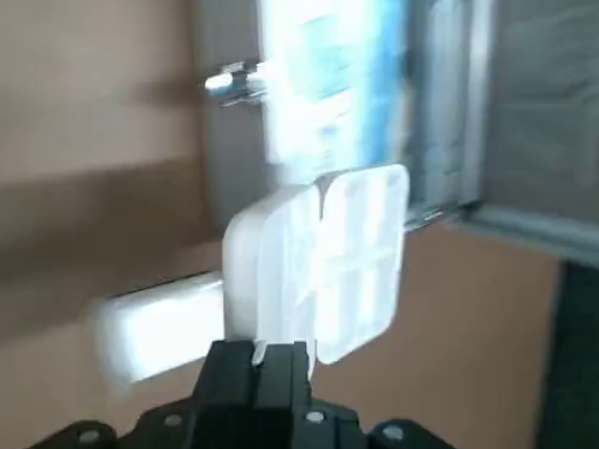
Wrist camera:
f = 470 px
depth from camera for the spot at pixel (489,126)
In inches, please. Format: JSON -> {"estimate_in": 15.8}
depth from camera for the spot at pixel (224,400)
In inches, please. Format: JSON -> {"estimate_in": 4.4}
depth from camera for the spot at pixel (319,40)
In inches, please. Format: JSON -> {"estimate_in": 13.0}
depth from camera for the spot at pixel (40,119)
In inches, please. Format: JSON -> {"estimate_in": 12.7}
depth from camera for the spot at pixel (427,370)
In inches, please. Format: JSON -> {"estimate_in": 25.4}
